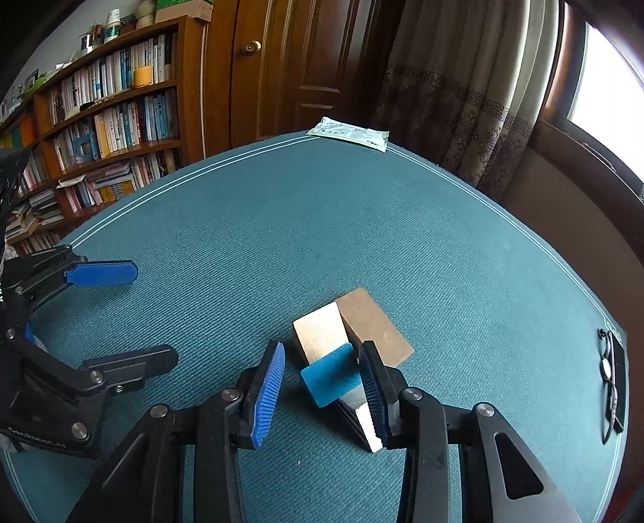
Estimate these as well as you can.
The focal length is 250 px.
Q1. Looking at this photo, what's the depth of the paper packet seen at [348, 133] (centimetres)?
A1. 40.5 cm, roughly.

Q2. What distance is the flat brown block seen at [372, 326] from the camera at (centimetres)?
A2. 15.6 cm or so.

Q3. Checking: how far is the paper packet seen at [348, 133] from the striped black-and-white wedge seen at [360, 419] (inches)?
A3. 18.1 in or so.

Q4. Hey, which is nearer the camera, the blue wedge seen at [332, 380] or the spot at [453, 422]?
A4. I'd say the spot at [453, 422].

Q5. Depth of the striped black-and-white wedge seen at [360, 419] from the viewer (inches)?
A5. 4.3 in, roughly.

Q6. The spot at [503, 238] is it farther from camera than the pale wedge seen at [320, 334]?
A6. yes

